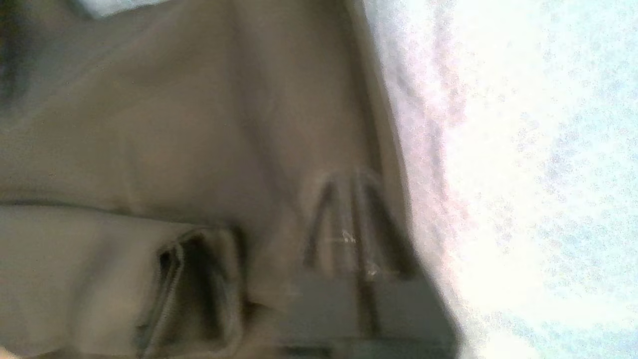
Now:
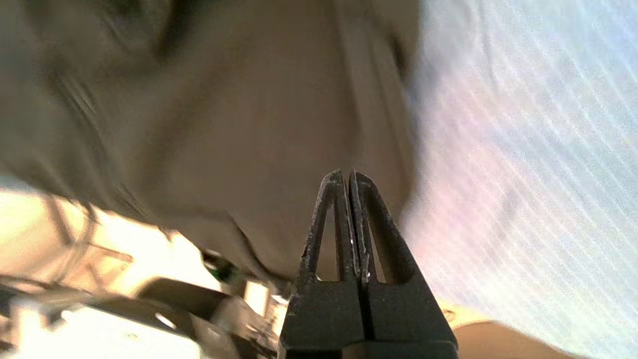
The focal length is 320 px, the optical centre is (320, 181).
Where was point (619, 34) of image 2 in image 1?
[567, 339]
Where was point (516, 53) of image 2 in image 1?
[495, 344]
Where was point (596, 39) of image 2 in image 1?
[551, 340]
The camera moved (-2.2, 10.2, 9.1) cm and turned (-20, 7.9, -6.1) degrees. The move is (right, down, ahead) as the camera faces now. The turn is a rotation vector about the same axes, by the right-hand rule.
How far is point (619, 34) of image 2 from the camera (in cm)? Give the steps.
In image 1: (567, 339)
Lens distortion: small
With the camera's turn undone = (567, 339) rotated by (20, -7.9, 6.1) degrees = (473, 227)
Disparity in y = 227 - 34 = 193 px
Pixels from centre = 227 - 181 = 46 px
Depth = (focal length * move down - pixels from centre * move ahead) / disparity = (320 * 10.2 - 46 * 9.1) / 193 = (3264 - 418.6) / 193 = 2845.4 / 193 = 14.7 cm
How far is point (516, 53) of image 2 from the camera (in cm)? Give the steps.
In image 1: (495, 344)
Lens distortion: small
With the camera's turn undone = (495, 344) rotated by (20, -7.9, 6.1) degrees = (417, 228)
Disparity in y = 228 - 53 = 175 px
Pixels from centre = 228 - 181 = 47 px
Depth = (focal length * move down - pixels from centre * move ahead) / disparity = (320 * 10.2 - 47 * 9.1) / 175 = (3264 - 427.7) / 175 = 2836.3 / 175 = 16.2 cm
